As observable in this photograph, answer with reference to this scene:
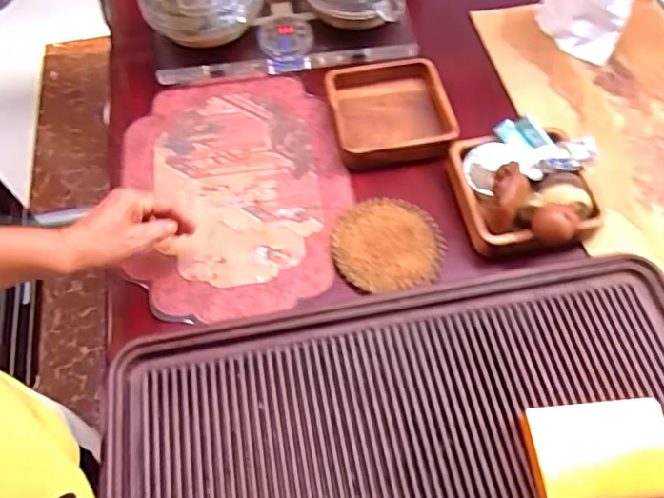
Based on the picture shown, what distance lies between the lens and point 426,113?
2.360 feet

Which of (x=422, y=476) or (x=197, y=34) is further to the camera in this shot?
(x=197, y=34)

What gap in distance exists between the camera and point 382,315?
54.2 centimetres

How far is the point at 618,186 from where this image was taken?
660 millimetres

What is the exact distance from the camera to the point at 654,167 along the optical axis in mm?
683

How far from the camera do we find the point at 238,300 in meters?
0.60

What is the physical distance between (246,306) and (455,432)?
0.26 m

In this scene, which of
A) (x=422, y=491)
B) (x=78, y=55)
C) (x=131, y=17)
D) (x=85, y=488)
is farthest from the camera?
(x=78, y=55)

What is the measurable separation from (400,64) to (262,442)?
1.717ft

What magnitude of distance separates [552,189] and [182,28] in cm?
51.6

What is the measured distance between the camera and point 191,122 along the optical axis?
2.402ft

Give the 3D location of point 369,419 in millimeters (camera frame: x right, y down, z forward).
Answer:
(35, 159, 496)

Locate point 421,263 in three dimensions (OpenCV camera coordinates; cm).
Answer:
(10.2, 1.6, 60.5)

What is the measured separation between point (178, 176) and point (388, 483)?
0.45 m

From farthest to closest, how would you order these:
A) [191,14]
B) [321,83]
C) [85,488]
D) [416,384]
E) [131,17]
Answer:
1. [131,17]
2. [321,83]
3. [191,14]
4. [416,384]
5. [85,488]

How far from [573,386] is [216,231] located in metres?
0.42

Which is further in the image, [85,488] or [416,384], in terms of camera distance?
[416,384]

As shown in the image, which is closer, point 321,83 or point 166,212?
point 166,212

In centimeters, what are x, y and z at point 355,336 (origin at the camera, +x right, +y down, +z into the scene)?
(2.4, 8.7, 53.0)

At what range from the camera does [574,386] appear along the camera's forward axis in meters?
0.52

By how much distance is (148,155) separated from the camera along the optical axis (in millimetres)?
707

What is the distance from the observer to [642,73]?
2.488 feet
